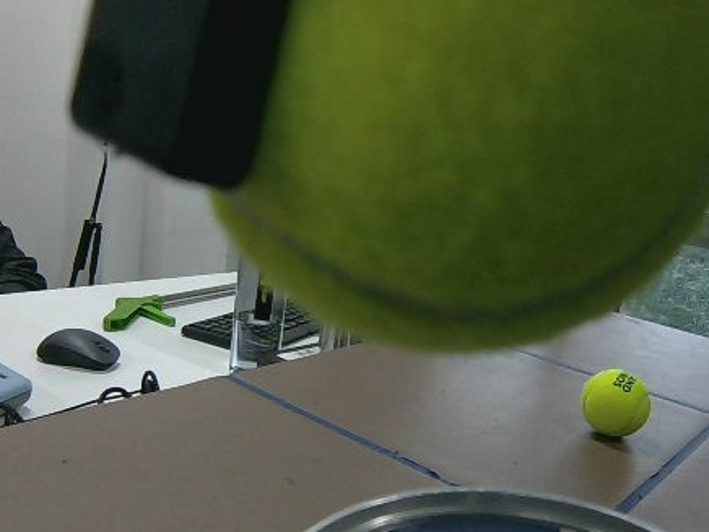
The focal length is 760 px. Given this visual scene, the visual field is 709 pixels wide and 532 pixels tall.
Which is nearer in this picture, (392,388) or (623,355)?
(392,388)

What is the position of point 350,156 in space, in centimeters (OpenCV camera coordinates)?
(-0.1, -1.9, 13.2)

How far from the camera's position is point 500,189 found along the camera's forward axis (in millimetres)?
128

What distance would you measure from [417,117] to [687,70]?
0.046 meters

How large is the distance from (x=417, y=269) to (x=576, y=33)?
48mm

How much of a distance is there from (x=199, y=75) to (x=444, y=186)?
0.046 meters

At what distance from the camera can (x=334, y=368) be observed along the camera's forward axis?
0.846m

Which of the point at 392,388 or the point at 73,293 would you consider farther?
the point at 73,293

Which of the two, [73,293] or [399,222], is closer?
[399,222]

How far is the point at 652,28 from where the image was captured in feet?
0.402

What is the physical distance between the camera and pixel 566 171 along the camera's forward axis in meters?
0.127

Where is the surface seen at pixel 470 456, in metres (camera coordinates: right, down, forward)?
(0.103, 0.169, 0.657)

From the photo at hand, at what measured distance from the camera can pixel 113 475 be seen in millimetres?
552

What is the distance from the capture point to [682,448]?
732mm

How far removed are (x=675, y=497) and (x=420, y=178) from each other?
1.957 feet

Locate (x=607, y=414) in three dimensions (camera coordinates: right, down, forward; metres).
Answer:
(0.247, 0.145, 0.718)

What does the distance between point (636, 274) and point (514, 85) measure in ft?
0.145

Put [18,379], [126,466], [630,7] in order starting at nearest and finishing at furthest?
[630,7] → [126,466] → [18,379]

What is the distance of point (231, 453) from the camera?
612mm

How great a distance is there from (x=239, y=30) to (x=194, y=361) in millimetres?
1020

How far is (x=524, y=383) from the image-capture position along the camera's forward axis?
877mm

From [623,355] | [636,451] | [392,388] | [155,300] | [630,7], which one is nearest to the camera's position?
[630,7]

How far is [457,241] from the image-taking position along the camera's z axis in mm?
133
